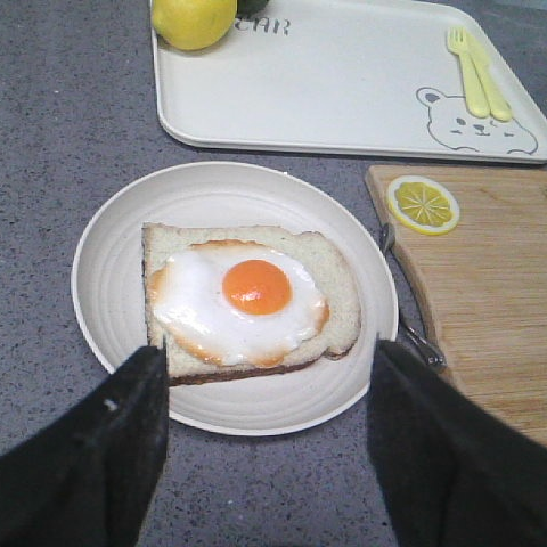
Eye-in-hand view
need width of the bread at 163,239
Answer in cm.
13.5 centimetres
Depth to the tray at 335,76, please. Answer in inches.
21.5 inches
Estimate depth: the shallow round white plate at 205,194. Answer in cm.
39.9 centimetres
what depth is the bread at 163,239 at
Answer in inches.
13.8 inches
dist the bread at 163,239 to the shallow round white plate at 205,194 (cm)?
6.2 centimetres
